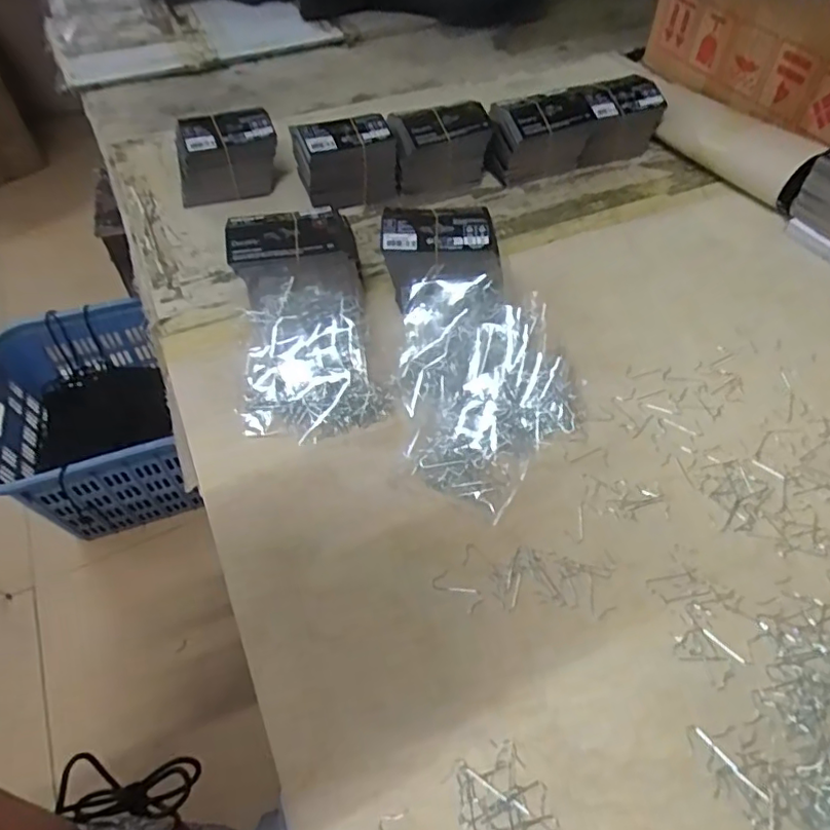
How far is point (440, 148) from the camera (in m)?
0.658
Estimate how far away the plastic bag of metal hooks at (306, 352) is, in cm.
49.7
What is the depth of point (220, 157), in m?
0.655
